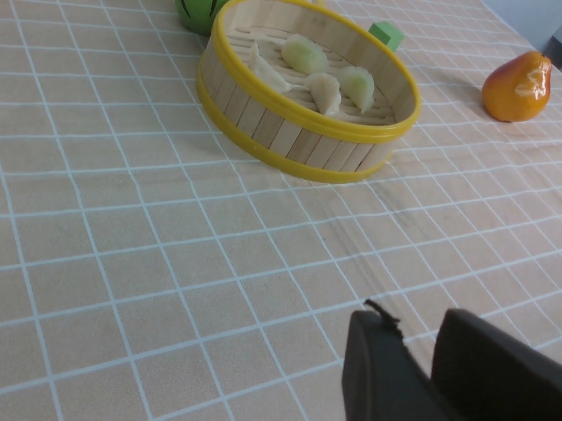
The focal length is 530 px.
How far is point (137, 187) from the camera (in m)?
0.426
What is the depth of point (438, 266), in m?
0.497
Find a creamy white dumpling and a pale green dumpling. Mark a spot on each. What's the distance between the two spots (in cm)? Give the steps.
Creamy white dumpling: pixel (353, 76), depth ≈ 56.7 cm
Pale green dumpling: pixel (304, 56), depth ≈ 59.2 cm
Difference across the image ≈ 5.6 cm
Depth difference = 59.2 - 56.7 = 2.5 cm
Distance = √(difference across the image² + depth difference²) = √(5.6² + 2.5²) = 6.1 cm
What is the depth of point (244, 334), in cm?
36.8
